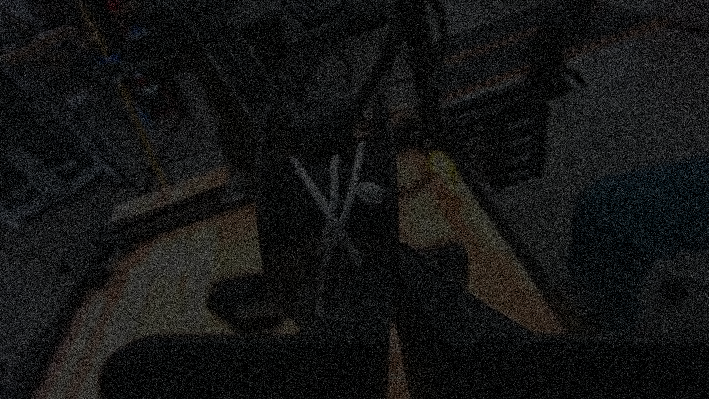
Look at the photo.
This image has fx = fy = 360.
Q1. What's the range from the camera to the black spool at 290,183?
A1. 0.4 feet

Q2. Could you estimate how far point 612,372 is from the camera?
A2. 0.1 feet

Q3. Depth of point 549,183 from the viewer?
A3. 4.9 feet

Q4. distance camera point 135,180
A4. 8.1 feet

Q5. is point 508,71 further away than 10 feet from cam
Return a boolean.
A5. false

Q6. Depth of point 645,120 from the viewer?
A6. 5.3 feet

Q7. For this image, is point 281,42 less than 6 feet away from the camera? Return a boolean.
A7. true

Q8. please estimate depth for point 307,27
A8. 3.2 feet

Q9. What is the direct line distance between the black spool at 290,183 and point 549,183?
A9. 5.3 feet

